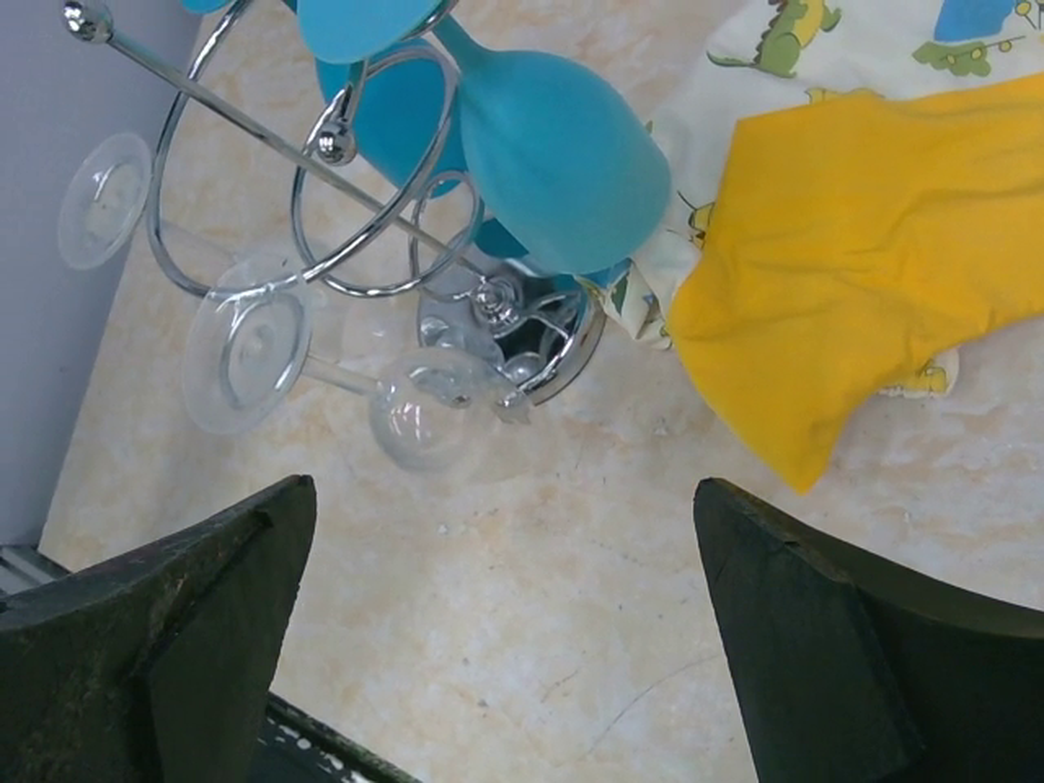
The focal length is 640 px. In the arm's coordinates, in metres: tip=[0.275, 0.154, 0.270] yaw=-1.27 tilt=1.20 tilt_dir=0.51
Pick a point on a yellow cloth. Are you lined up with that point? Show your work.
Yellow cloth: pixel (850, 243)
Where the gripper would land, going straight down: (717, 539)
Gap right in the image ≈ 0.089 m
Gap up in the image ≈ 0.147 m
Image right, in the arm's axes = (cos(yaw), sin(yaw)) = (cos(-1.27), sin(-1.27)) = (0.296, -0.955)
Image up, in the arm's axes = (-sin(yaw), cos(yaw)) = (0.955, 0.296)
Move = gap right × image right + gap up × image up = 0.089 × (0.296, -0.955) + 0.147 × (0.955, 0.296) = (0.167, -0.041) m
Goal = tip + move = (0.275, 0.154) + (0.167, -0.041) = (0.442, 0.113) m
Length of the move = √(0.167² + (-0.041)²) = 0.172 m
Lined up (within 0.02 m)? 0.172 ≥ 0.02, so no
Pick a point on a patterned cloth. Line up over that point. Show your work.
Patterned cloth: pixel (816, 49)
Where the gripper would land, going straight down: (717, 539)
Gap right in the image ≈ 0.086 m
Gap up in the image ≈ 0.262 m
Image right, in the arm's axes = (cos(yaw), sin(yaw)) = (cos(-1.27), sin(-1.27)) = (0.296, -0.955)
Image up, in the arm's axes = (-sin(yaw), cos(yaw)) = (0.955, 0.296)
Move = gap right × image right + gap up × image up = 0.086 × (0.296, -0.955) + 0.262 × (0.955, 0.296) = (0.276, -0.005) m
Goal = tip + move = (0.275, 0.154) + (0.276, -0.005) = (0.551, 0.149) m
Length of the move = √(0.276² + (-0.005)²) = 0.276 m
Lined up to begin with (within 0.02 m)? 0.276 ≥ 0.02, so no
